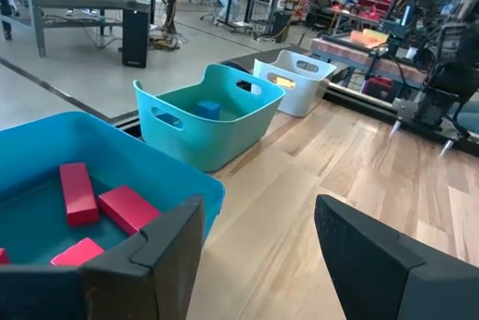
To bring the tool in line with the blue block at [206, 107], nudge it left.
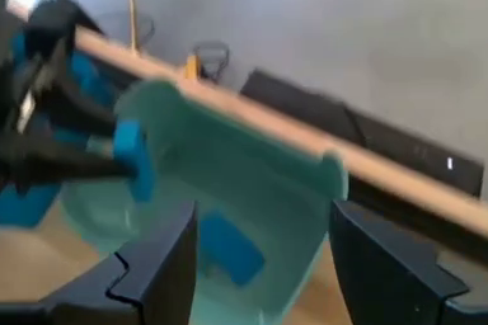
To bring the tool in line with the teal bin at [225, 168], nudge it left.
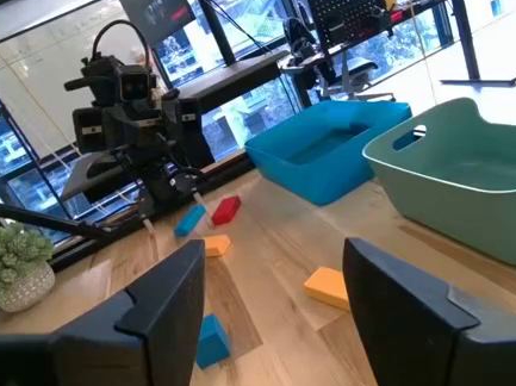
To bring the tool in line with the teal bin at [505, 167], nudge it right.
